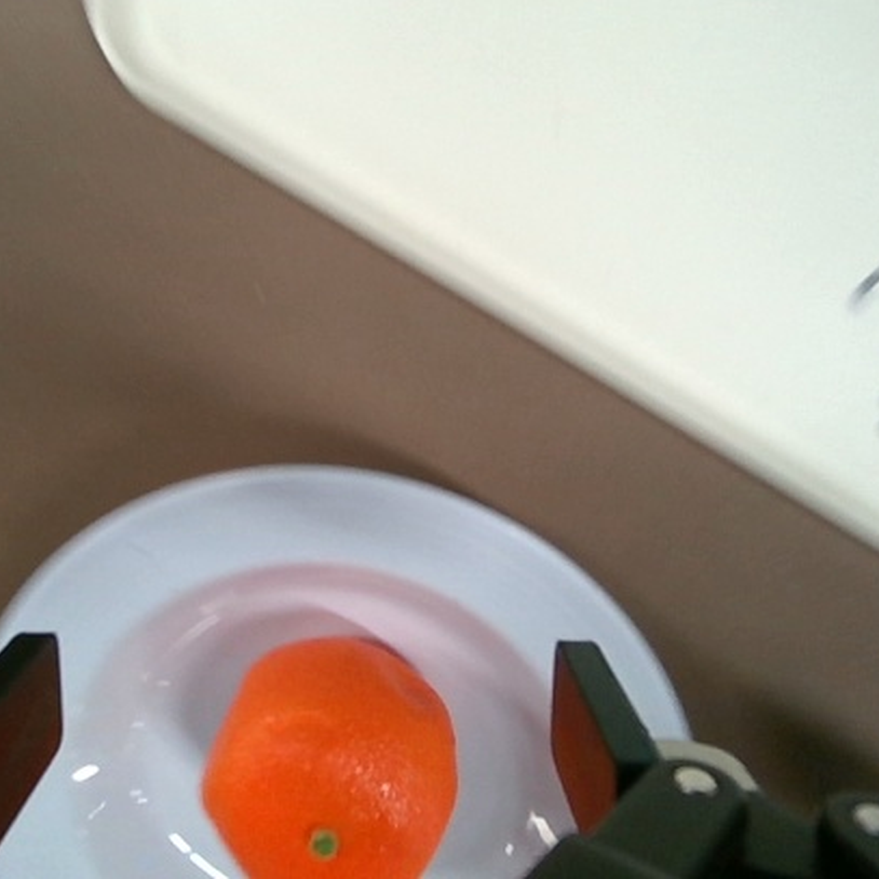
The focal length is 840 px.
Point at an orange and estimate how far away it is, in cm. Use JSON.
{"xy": [327, 756], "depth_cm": 20.8}
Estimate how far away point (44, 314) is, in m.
0.257
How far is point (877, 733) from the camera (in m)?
0.255
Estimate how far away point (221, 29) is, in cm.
23.2
